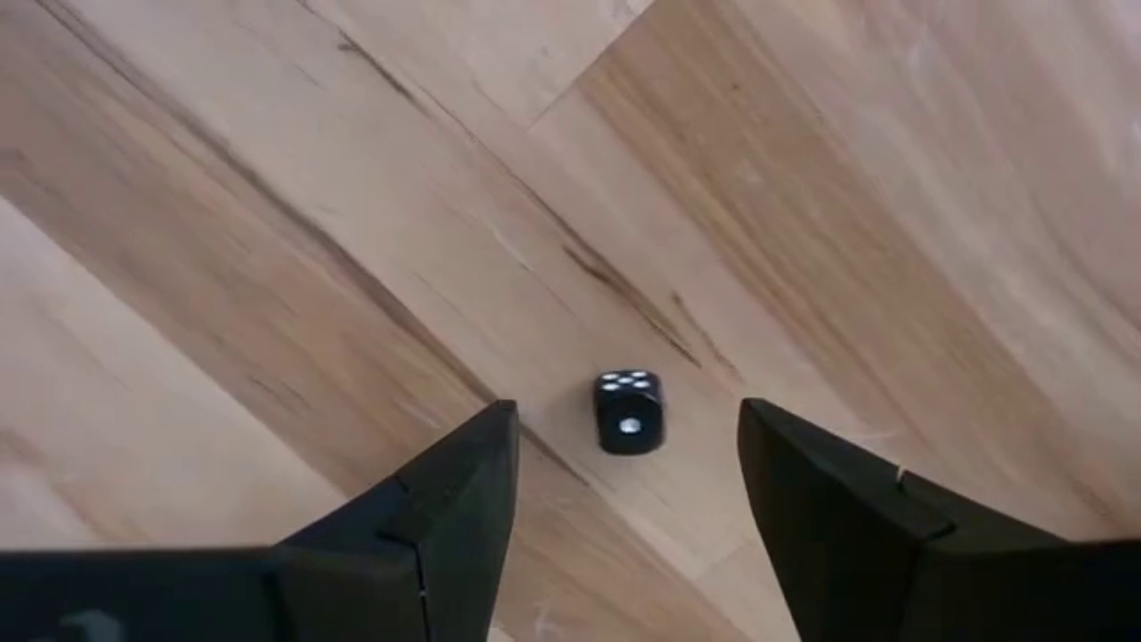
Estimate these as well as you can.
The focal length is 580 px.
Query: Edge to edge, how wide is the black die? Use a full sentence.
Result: The real-world width of the black die is close to 1.3 cm.
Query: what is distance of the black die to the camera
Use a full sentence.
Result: Seen from the camera, the black die lies at a depth of 11.7 cm.
